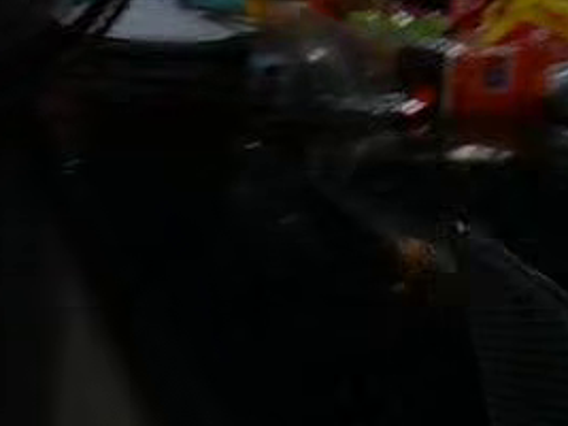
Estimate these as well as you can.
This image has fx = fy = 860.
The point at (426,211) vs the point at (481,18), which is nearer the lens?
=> point at (426,211)
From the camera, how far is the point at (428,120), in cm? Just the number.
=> 54.8
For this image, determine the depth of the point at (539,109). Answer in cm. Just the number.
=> 52.2
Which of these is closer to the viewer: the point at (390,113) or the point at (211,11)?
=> point at (390,113)
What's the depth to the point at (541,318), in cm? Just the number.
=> 9.6
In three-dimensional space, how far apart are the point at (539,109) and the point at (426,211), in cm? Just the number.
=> 10.9
